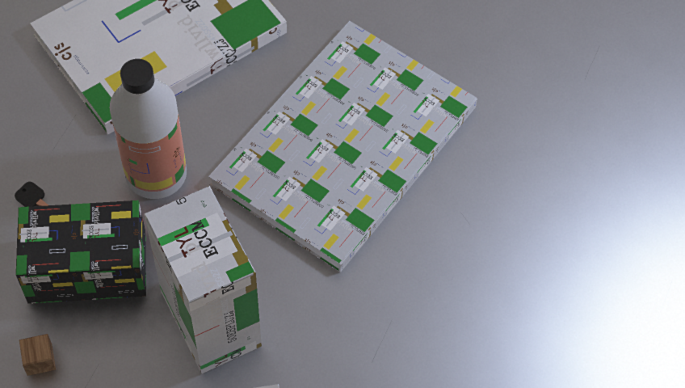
Checking the box located at (205, 278) against the key located at (30, 195), the farther from the camera turns out to be the key.
The scene depth at the block located at (37, 354) is 130 cm.
The range from the camera to the surface at (176, 214) is 122 cm.
In the real scene, the box located at (205, 278) and the key located at (30, 195) are separated by 30 cm, point to point.
Measured from the camera, the surface at (110, 237) is 131 cm away.
Seen from the camera, the surface at (237, 221) lies at a depth of 140 cm.
From the viewpoint of this photo, the surface at (292, 173) is 141 cm away.
